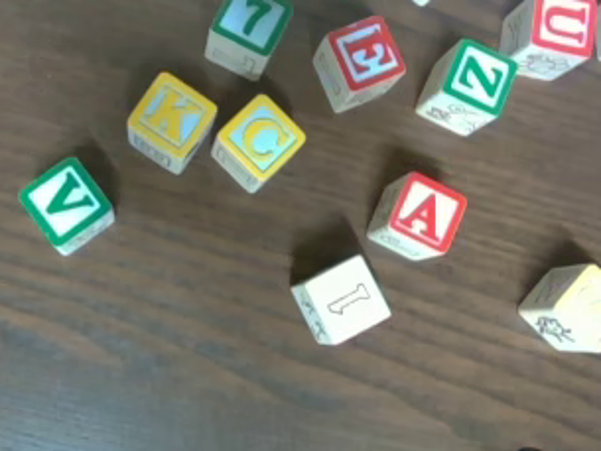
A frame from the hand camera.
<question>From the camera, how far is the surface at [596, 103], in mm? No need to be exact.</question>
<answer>365mm.</answer>
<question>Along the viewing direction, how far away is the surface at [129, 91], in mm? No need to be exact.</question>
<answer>307mm.</answer>
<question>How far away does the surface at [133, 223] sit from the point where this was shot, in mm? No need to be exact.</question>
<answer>297mm.</answer>
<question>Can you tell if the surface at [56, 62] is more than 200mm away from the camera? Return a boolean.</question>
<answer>True</answer>
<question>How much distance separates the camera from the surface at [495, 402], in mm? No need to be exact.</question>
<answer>326mm.</answer>
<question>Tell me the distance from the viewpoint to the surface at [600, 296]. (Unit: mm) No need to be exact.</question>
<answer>313mm.</answer>
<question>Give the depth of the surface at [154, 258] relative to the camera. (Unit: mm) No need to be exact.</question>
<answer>297mm.</answer>
